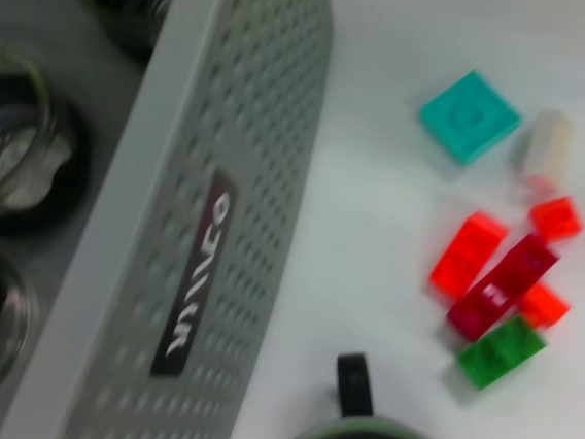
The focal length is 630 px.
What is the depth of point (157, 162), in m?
0.12
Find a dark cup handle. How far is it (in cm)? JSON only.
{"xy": [355, 402], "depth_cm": 21.9}
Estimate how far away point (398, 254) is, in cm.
27.4
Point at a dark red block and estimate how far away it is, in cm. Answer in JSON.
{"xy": [488, 301], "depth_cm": 25.5}
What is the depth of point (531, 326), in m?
0.25
